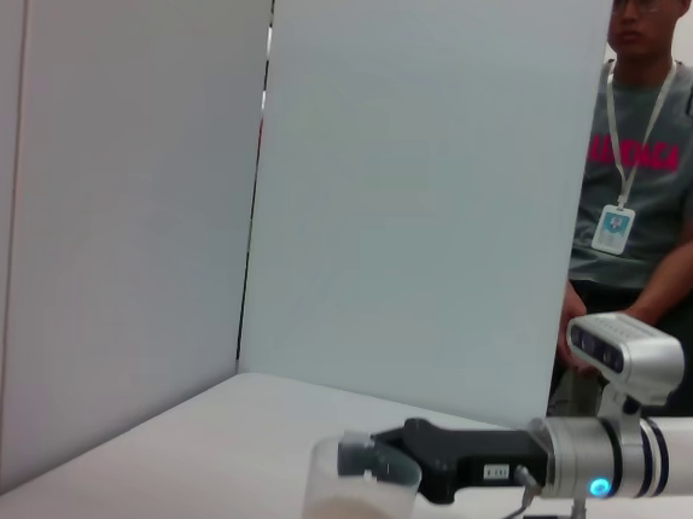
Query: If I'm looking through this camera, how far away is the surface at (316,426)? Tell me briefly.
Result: Close to 80.1 centimetres.
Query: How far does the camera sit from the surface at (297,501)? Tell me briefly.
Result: Close to 63.1 centimetres.
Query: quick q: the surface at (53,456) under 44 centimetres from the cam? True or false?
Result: false
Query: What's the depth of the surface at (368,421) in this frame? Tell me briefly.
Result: 82.9 centimetres.
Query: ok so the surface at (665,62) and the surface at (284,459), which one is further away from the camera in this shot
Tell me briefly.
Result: Probably the surface at (665,62).
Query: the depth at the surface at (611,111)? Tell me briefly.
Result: About 135.1 centimetres from the camera.
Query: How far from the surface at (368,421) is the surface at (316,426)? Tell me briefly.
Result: Roughly 6.4 centimetres in a straight line.
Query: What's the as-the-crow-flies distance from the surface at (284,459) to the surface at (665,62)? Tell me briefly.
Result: roughly 99.6 centimetres
